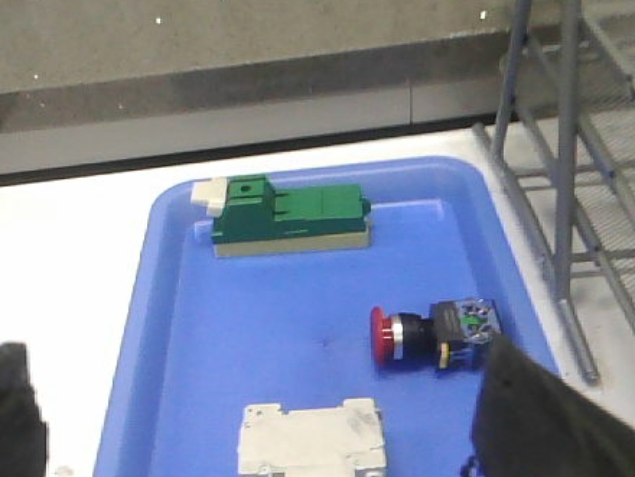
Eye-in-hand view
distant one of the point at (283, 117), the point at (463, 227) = the point at (283, 117)
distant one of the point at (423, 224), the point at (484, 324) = the point at (423, 224)
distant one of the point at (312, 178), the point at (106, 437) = the point at (312, 178)
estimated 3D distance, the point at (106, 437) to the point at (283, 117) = 13.0 inches
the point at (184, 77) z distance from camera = 23.2 inches
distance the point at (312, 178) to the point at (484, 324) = 7.5 inches
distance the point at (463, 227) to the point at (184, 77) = 10.2 inches
